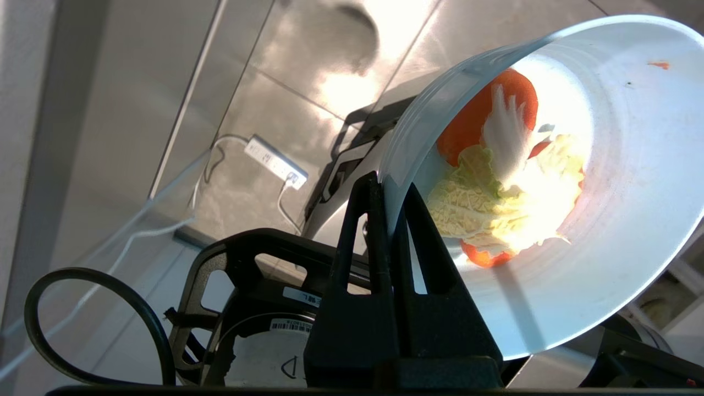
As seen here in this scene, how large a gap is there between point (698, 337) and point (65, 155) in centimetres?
145.7

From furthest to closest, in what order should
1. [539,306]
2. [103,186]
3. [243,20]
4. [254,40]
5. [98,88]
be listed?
1. [254,40]
2. [243,20]
3. [103,186]
4. [98,88]
5. [539,306]

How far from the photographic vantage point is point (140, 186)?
61.0cm

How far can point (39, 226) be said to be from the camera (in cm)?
36.7

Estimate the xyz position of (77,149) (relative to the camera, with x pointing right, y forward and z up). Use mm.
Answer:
(-287, 365, 54)

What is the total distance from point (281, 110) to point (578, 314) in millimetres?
974

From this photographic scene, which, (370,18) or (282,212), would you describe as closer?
(370,18)

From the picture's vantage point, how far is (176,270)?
1.123 metres

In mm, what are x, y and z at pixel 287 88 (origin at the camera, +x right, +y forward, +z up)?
(-188, 1019, 326)

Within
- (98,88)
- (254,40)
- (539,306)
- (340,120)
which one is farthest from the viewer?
(340,120)

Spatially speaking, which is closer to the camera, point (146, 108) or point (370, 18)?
point (146, 108)

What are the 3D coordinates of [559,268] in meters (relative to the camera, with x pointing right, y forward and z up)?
(0.128, 0.219, -0.041)

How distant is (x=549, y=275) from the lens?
0.219 metres

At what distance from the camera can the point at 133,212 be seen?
0.649 metres

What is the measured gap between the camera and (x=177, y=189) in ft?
2.917

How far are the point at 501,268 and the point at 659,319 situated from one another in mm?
1204

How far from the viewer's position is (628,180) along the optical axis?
0.650 feet

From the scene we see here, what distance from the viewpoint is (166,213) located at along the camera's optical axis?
88.3 centimetres

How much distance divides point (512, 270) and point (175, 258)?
1159 mm

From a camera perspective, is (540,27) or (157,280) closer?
(540,27)

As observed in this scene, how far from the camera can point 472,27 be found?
91.5cm

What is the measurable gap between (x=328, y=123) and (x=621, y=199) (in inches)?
36.37

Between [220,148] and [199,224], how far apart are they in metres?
0.311
